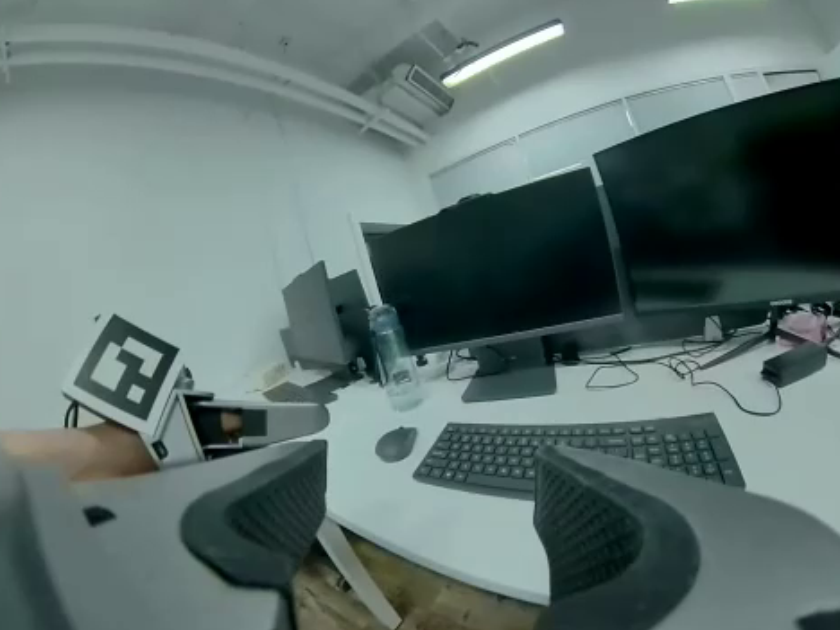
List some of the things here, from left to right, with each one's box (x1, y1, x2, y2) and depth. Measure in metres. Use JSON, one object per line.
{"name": "black computer monitor", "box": [284, 262, 355, 368], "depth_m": 0.917}
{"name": "black computer monitor", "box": [328, 269, 379, 381], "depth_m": 1.278}
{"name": "black computer monitor", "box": [368, 169, 623, 364], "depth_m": 0.542}
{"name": "clear water bottle", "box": [370, 305, 422, 411], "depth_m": 0.623}
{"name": "black computer mouse", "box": [375, 427, 418, 463], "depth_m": 0.452}
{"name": "white air conditioner", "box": [377, 65, 454, 124], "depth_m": 2.405}
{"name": "black keyboard", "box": [415, 413, 745, 499], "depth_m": 0.361}

